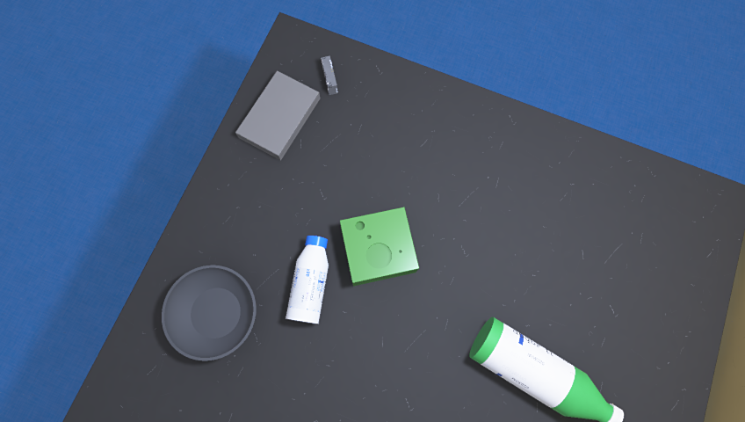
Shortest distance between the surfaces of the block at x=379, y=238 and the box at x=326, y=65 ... 21.5 centimeters
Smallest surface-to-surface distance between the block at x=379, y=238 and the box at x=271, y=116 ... 14.0 centimeters
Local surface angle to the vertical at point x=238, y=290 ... 50°
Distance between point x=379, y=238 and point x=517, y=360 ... 23.7 centimeters
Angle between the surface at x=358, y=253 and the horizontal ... 0°
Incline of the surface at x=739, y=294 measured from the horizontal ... 90°
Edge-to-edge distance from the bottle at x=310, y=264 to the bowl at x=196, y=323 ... 4.0 centimeters
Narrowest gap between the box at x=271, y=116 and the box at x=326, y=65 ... 1.5 centimeters
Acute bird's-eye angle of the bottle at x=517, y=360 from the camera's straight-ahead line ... 63°
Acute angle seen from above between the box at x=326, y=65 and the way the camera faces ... 18°
